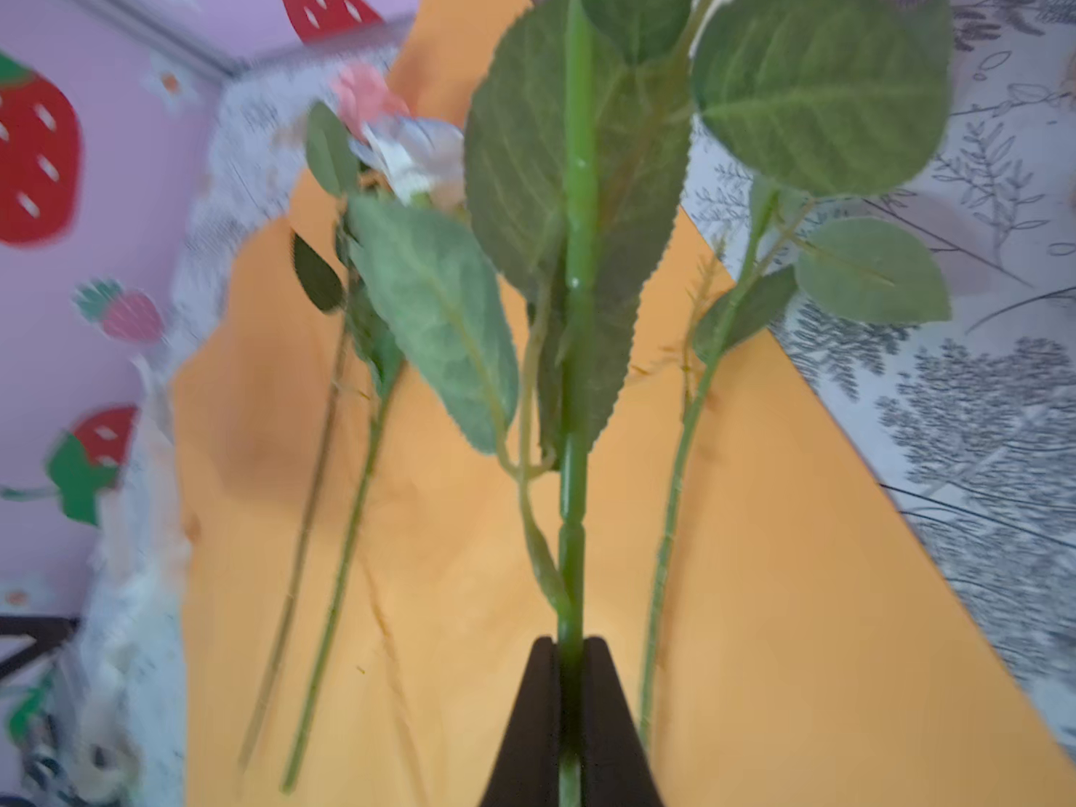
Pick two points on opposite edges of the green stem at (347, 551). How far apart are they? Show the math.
Real size ≈ 27.4 cm
Edges: (287, 793), (388, 386)
Size in pixels = √((388 − 287)² + (793 − 386)²) = 419 px
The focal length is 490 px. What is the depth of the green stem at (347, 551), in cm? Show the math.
Distance from the camera = focal length × real size / size in pixels = 490 × 27.4 / 419 = 32.0 cm
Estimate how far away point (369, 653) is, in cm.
31.5
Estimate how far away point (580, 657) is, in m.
0.087
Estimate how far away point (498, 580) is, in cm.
26.7
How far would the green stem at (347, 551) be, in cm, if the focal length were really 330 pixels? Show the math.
Distance from the camera = focal length × real size / size in pixels = 330 × 27.4 / 419 = 21.6 cm
